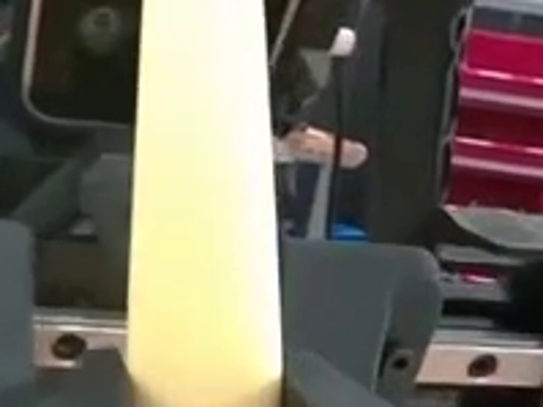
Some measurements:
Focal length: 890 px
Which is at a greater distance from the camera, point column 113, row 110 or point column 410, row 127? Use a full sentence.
Of point column 113, row 110 and point column 410, row 127, the one farther from the camera is point column 410, row 127.

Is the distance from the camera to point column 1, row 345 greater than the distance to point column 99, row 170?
No

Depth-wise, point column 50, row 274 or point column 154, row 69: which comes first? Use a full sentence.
Looking at point column 50, row 274 and point column 154, row 69, the camera sits closer to point column 154, row 69.

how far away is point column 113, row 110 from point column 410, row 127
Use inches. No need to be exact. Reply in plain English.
Straight-line distance, point column 410, row 127 to point column 113, row 110: 15 in.

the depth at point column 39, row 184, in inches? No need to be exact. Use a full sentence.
Measured from the camera, point column 39, row 184 is 6 in away.

